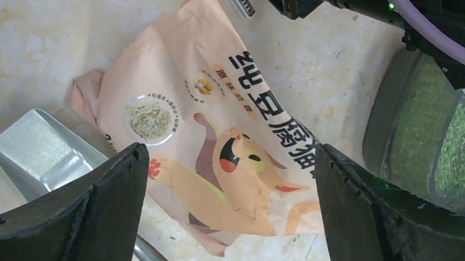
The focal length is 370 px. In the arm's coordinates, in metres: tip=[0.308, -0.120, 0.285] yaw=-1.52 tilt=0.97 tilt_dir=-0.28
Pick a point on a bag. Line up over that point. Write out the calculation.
Bag: pixel (182, 97)
Where the gripper would land: (128, 131)
Offset right in the image ≈ 0.042 m
Offset up in the image ≈ 0.031 m
Image right, in the arm's axes = (cos(yaw), sin(yaw)) = (cos(-1.52), sin(-1.52)) = (0.051, -0.999)
Image up, in the arm's axes = (-sin(yaw), cos(yaw)) = (0.999, 0.051)
Move = offset right × image right + offset up × image up = 0.042 × (0.051, -0.999) + 0.031 × (0.999, 0.051) = (0.033, -0.040) m
Target = tip + move = (0.308, -0.120) + (0.033, -0.040) = (0.341, -0.160) m
Length of the move = √(0.033² + (-0.040)²) = 0.052 m
Lined up before moving (within 0.02 m)? 0.052 ≥ 0.02, so no
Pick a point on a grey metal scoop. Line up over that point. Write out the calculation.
Grey metal scoop: pixel (43, 155)
Where the gripper would land: (128, 131)
Offset right in the image ≈ -0.071 m
Offset up in the image ≈ -0.023 m
Image right, in the arm's axes = (cos(yaw), sin(yaw)) = (cos(-1.52), sin(-1.52)) = (0.051, -0.999)
Image up, in the arm's axes = (-sin(yaw), cos(yaw)) = (0.999, 0.051)
Move = offset right × image right + offset up × image up = -0.071 × (0.051, -0.999) + (-0.023) × (0.999, 0.051) = (-0.027, 0.070) m
Target = tip + move = (0.308, -0.120) + (-0.027, 0.070) = (0.281, -0.050) m
Length of the move = √((-0.027)² + 0.070²) = 0.075 m
Lined up before moving (within 0.02 m)? 0.075 ≥ 0.02, so no
